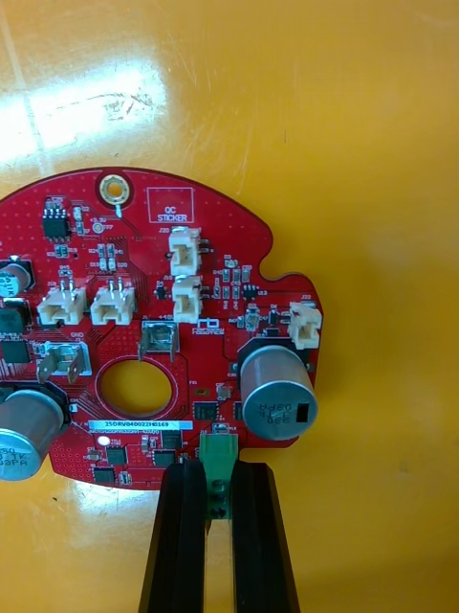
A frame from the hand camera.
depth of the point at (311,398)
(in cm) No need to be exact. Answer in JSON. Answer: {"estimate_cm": 8}
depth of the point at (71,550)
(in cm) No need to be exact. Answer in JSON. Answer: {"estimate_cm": 12}
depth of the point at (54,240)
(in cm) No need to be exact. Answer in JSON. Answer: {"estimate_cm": 8}
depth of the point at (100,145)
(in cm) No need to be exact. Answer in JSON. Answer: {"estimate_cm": 9}
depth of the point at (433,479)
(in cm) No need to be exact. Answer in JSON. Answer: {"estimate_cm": 11}
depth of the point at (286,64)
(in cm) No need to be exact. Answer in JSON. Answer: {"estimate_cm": 8}
